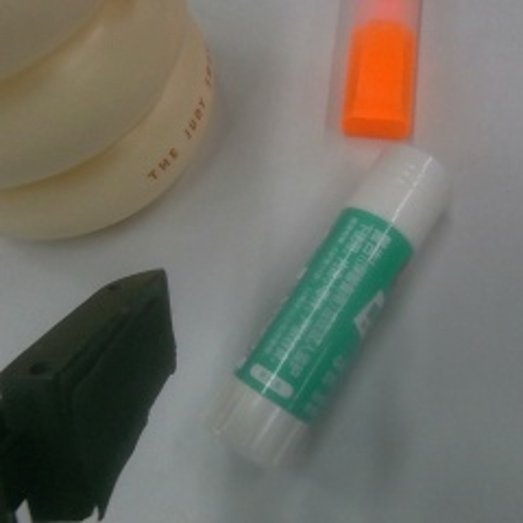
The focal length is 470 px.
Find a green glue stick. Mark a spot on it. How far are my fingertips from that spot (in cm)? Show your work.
Where the fingertips would meet: at (363, 293), depth ≈ 11.4 cm
Green glue stick: at (288, 375), depth ≈ 12.2 cm
Ahead = object depth − fingertip depth = 12.2 − 11.4 = 0.8 cm
Right of the fingertips ≈ -1.8 cm
Down from the fingertips ≈ 2.2 cm
Distance = √(ahead² + right² + down²) = √(0.8² + (-1.8)² + 2.2²) = 3.0 cm
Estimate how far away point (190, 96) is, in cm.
14.7
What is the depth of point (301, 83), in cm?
17.9
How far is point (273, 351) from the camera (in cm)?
12.4
